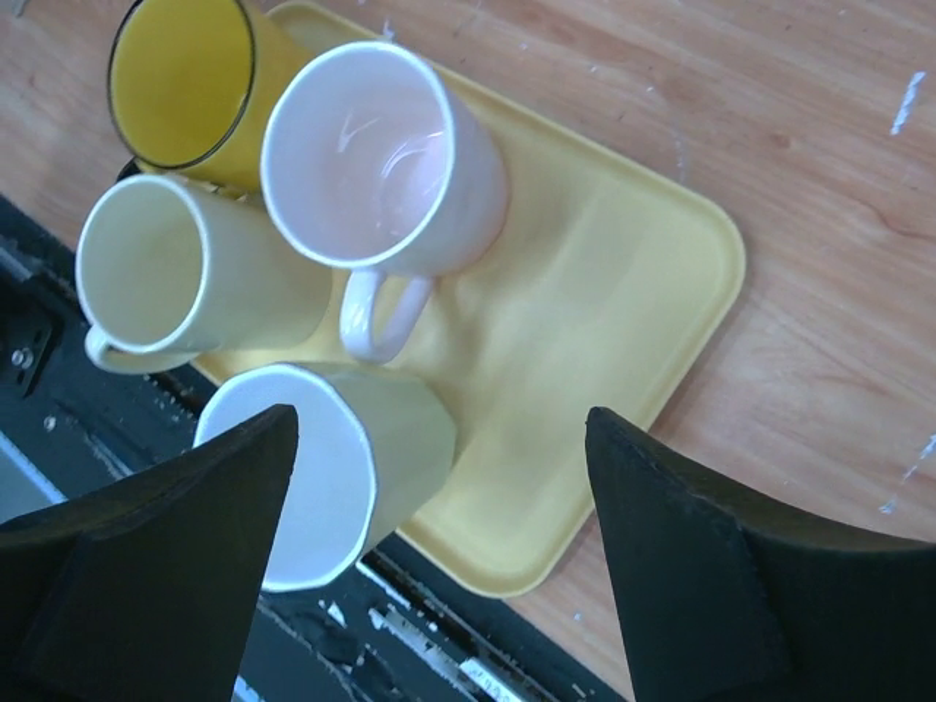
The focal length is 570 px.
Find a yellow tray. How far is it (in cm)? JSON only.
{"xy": [609, 278], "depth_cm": 27.5}
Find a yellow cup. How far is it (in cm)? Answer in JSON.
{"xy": [199, 72], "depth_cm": 30.0}
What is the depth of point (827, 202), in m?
0.245
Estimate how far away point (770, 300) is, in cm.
25.3
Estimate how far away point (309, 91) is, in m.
0.240
